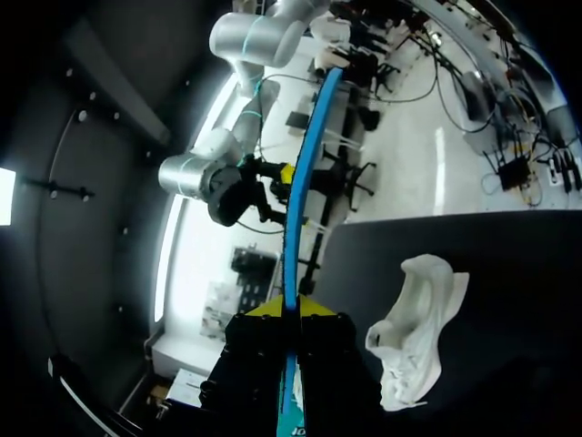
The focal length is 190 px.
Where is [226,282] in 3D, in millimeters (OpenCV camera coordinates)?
(-1067, 974, 2931)

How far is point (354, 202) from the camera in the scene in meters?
2.457

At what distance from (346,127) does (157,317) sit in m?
4.948

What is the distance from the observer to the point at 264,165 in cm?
28.7

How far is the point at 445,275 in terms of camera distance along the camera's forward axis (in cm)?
20.3

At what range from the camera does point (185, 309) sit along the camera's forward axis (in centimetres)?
291.6

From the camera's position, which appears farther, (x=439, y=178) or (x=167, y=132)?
(x=167, y=132)

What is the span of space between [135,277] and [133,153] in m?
2.080

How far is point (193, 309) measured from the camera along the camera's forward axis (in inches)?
115.17

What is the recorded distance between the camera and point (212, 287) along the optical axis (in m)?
2.915

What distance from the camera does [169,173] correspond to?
0.373m

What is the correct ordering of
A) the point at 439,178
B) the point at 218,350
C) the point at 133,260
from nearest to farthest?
the point at 439,178, the point at 133,260, the point at 218,350

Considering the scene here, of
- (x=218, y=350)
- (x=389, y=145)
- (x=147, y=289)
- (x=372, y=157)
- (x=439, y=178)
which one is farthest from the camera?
(x=218, y=350)

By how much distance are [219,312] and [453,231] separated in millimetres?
3492

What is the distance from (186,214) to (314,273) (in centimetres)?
241.0

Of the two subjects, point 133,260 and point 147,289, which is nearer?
point 133,260

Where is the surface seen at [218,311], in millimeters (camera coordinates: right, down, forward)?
(-1288, 1556, 2959)

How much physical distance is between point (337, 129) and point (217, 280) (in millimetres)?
3509

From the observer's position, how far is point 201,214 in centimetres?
296.9

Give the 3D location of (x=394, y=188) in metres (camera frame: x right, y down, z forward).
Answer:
(0.993, -0.343, 1.657)

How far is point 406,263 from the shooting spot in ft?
0.789

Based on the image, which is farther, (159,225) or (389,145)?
(159,225)

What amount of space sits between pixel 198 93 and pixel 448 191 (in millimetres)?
3911
